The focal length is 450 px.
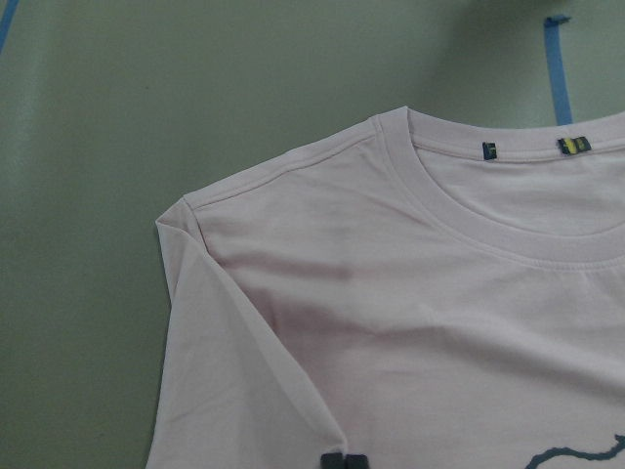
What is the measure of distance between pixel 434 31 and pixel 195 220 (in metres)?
0.209

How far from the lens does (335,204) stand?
0.276 meters

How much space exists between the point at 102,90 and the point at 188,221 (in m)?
0.124

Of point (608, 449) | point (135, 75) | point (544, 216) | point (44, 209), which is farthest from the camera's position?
point (135, 75)

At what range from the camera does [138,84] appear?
12.44 inches

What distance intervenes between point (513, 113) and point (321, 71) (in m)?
0.129

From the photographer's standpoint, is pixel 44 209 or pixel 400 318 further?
pixel 44 209

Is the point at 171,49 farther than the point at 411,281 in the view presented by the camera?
Yes

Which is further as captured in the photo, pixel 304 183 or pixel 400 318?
pixel 304 183

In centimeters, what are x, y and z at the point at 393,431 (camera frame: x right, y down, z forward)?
(4.1, 9.9, 23.1)

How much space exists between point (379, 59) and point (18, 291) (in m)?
0.273

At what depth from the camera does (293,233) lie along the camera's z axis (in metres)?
0.271

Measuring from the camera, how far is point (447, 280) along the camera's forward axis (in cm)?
25.6

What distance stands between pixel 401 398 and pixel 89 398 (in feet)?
0.550

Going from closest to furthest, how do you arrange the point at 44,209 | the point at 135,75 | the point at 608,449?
the point at 608,449, the point at 44,209, the point at 135,75

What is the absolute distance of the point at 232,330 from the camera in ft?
0.812

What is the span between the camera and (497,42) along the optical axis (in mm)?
311

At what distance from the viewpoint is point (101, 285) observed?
26.8cm

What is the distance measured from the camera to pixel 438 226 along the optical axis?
0.268 meters

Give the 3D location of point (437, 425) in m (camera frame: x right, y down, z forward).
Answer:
(0.063, 0.096, 0.230)

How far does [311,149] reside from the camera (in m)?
0.290

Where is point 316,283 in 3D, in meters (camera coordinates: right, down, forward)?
(0.002, 0.027, 0.259)

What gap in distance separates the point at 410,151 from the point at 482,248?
74 millimetres
